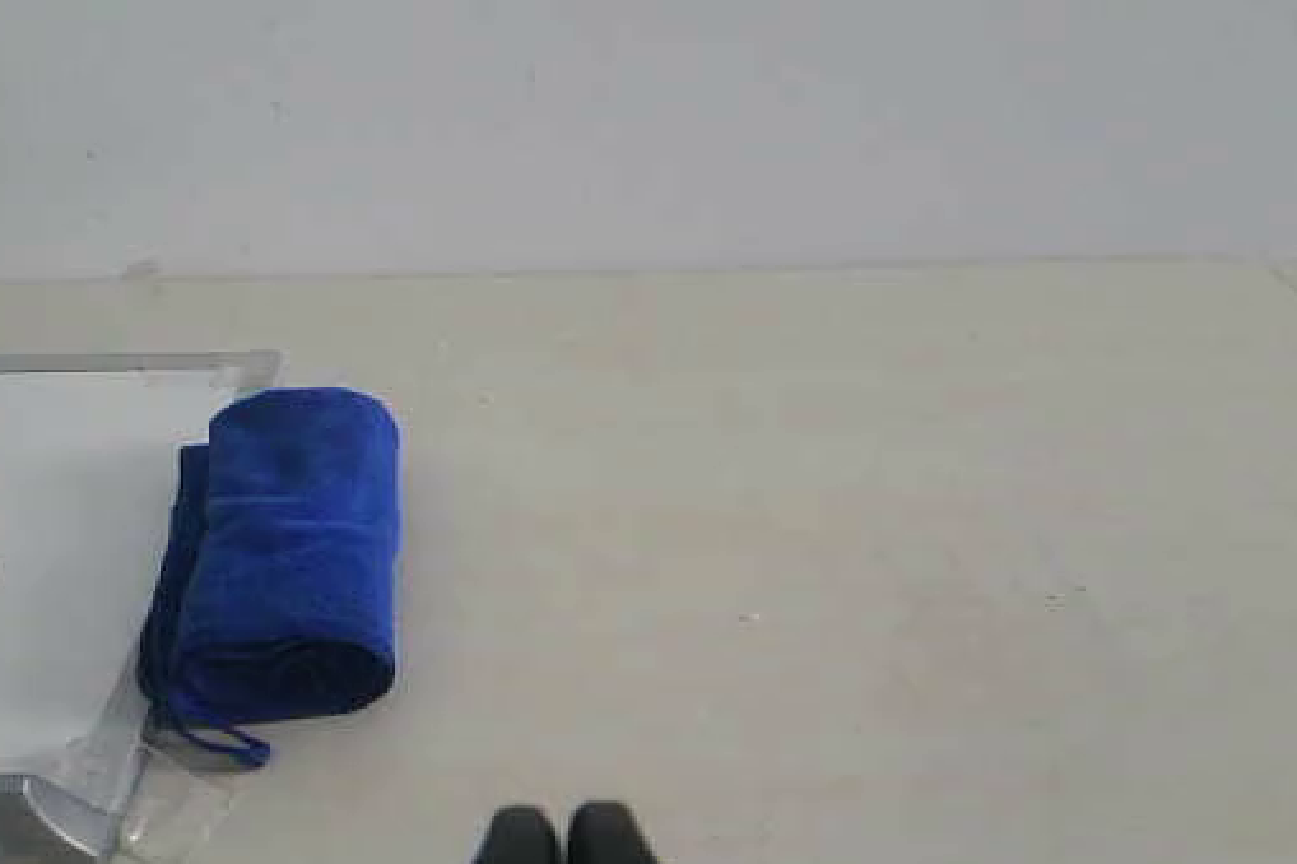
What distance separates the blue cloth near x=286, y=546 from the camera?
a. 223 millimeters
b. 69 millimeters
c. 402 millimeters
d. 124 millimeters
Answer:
c
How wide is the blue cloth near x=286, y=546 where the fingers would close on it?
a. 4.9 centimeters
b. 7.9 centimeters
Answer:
b
